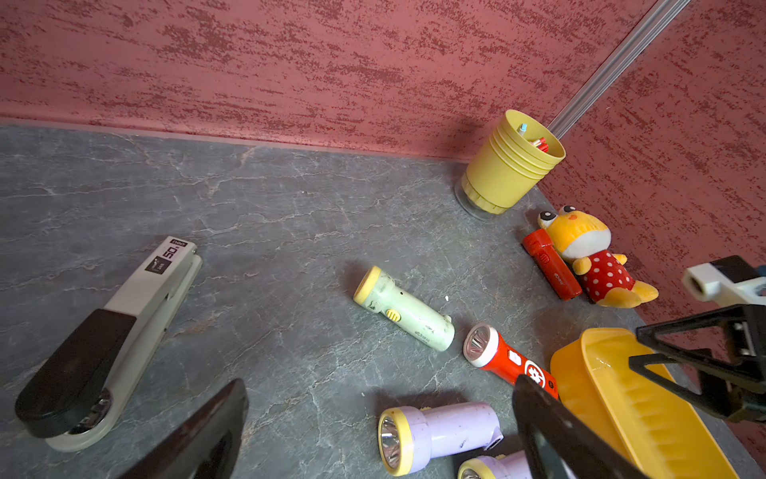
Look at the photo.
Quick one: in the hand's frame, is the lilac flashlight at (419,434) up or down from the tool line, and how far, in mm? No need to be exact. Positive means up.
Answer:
-151
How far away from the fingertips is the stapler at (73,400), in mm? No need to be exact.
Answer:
189
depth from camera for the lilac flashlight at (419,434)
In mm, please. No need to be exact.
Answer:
225
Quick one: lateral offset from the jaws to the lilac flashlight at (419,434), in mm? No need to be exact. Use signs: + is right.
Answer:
+33
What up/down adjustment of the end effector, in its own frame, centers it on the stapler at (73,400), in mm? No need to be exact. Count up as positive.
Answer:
-59
